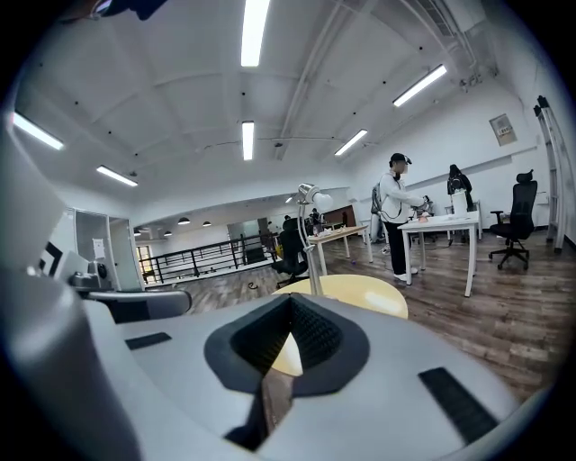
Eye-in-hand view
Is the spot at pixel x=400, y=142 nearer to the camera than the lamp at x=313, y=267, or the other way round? The lamp at x=313, y=267.
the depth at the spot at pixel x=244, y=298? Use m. 2.106 meters.
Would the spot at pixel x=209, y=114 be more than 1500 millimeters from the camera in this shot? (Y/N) Y.
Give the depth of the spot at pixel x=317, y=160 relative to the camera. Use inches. 190.1 inches.
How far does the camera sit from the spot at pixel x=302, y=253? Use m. 2.064 meters.
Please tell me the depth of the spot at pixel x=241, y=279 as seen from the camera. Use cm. 315.6 centimeters.
